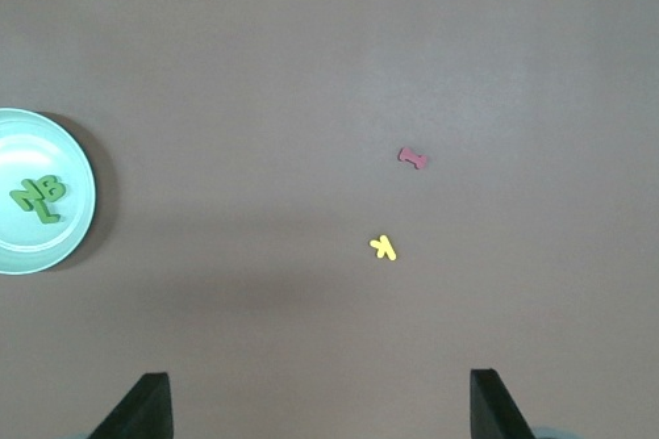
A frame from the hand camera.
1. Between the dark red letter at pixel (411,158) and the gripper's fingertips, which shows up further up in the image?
the dark red letter at pixel (411,158)
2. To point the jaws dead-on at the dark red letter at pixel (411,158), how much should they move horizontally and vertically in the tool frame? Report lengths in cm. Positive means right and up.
[7.9, 4.9]
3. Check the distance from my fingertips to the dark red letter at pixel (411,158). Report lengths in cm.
44.5
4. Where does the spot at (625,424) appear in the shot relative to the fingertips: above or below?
below
